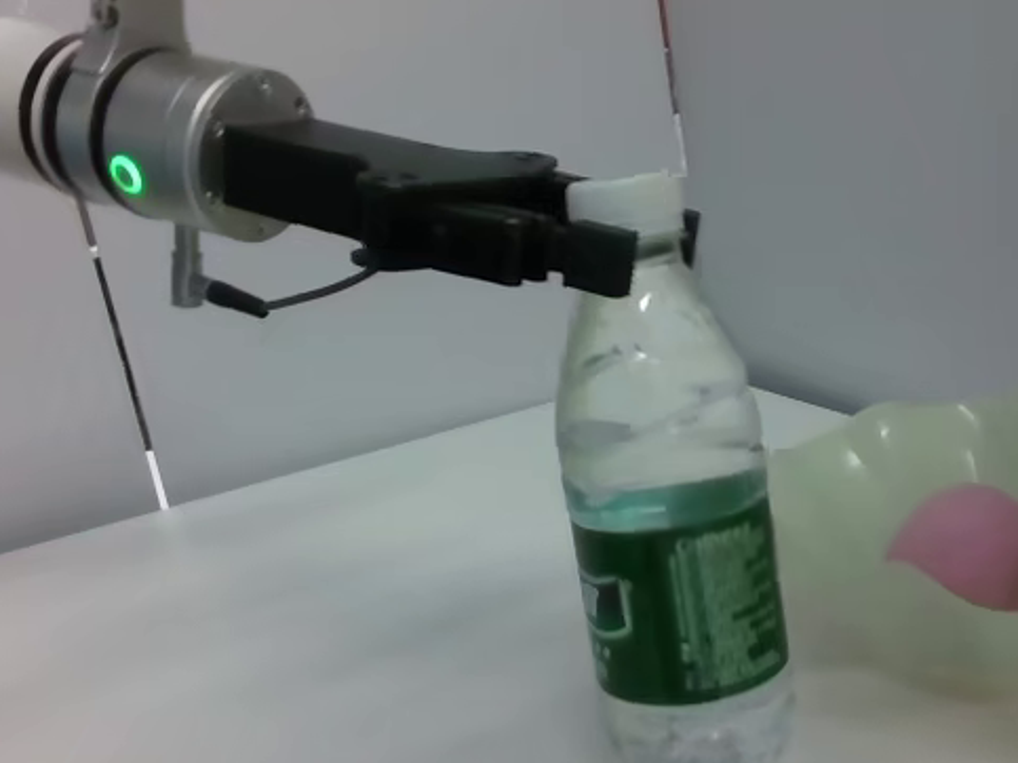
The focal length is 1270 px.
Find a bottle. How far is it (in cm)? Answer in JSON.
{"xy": [658, 414], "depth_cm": 36.0}
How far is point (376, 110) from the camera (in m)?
0.83
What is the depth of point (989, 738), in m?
0.42
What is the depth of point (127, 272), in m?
0.80
